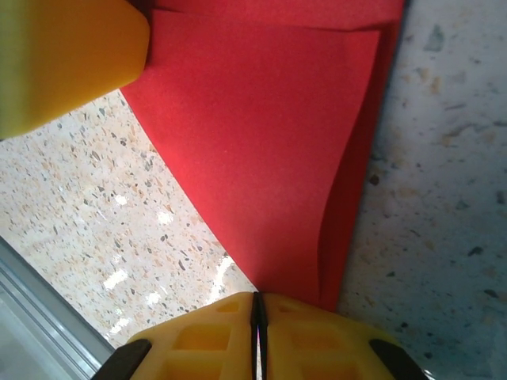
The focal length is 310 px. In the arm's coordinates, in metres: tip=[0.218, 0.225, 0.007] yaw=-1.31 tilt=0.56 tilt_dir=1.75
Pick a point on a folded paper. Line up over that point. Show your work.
Folded paper: pixel (261, 142)
Spot straight below the gripper: (262, 304)
Error right in the picture ≈ 0.002 m
Error up in the picture ≈ 0.051 m
Picture right, in the arm's axes = (cos(yaw), sin(yaw)) = (cos(-1.31), sin(-1.31)) = (0.258, -0.966)
Picture up, in the arm's axes = (-sin(yaw), cos(yaw)) = (0.966, 0.258)
Move = error right × picture right + error up × picture up = 0.002 × (0.258, -0.966) + 0.051 × (0.966, 0.258) = (0.050, 0.011) m
Target = tip + move = (0.218, 0.225) + (0.050, 0.011) = (0.268, 0.236) m
Length of the move = √(0.050² + 0.011²) = 0.051 m
Lined up to begin with (within 0.02 m)? 0.051 ≥ 0.02, so no
